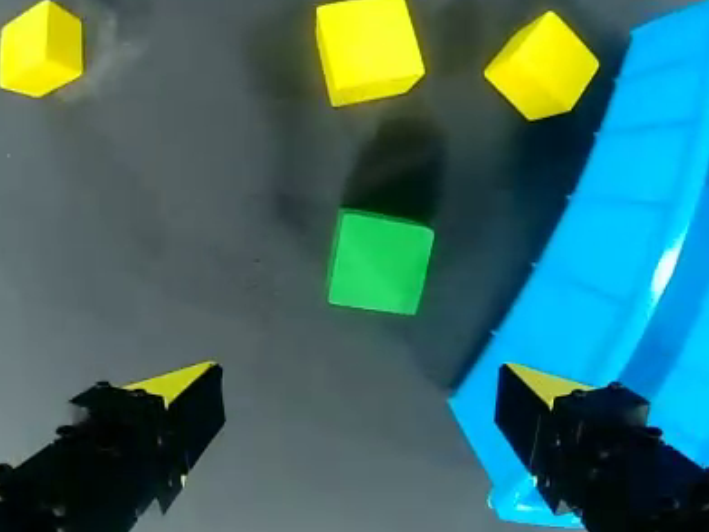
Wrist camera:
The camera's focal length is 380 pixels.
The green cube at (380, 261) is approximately 3.0 cm in width.
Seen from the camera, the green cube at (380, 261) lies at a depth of 11.7 cm.
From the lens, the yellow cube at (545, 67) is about 11.6 cm away.
